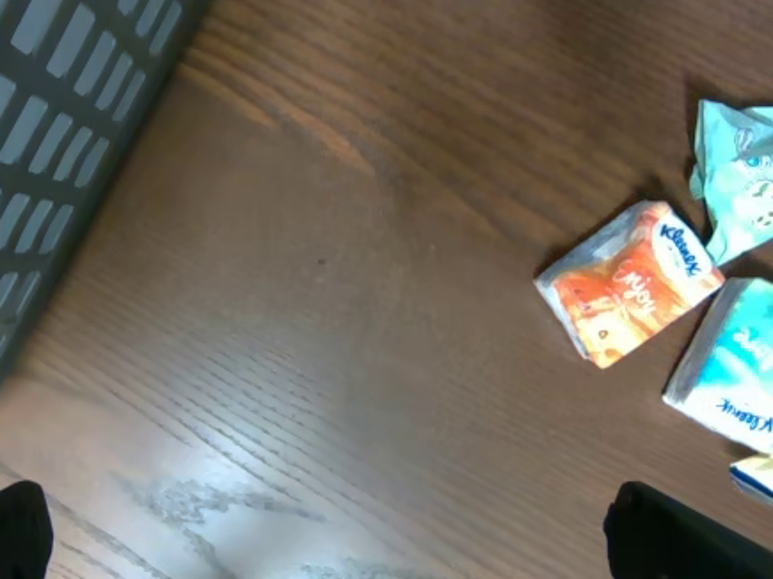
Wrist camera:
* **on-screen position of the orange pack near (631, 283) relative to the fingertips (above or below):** above
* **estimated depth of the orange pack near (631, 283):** 10.8 inches
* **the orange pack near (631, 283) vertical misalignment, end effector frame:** down 1.4 inches
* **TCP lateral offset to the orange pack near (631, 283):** right 5.8 inches
